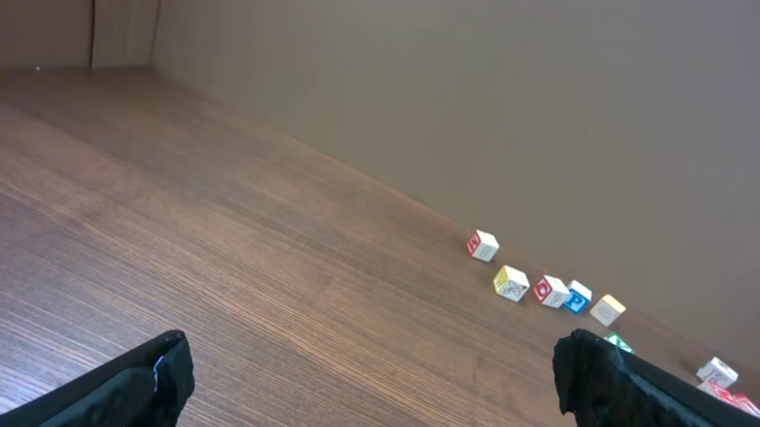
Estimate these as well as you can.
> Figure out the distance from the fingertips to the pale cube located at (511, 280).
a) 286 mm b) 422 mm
b)
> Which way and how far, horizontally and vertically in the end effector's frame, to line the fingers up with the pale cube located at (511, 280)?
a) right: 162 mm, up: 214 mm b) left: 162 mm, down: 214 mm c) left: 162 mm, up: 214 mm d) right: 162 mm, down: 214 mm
d)
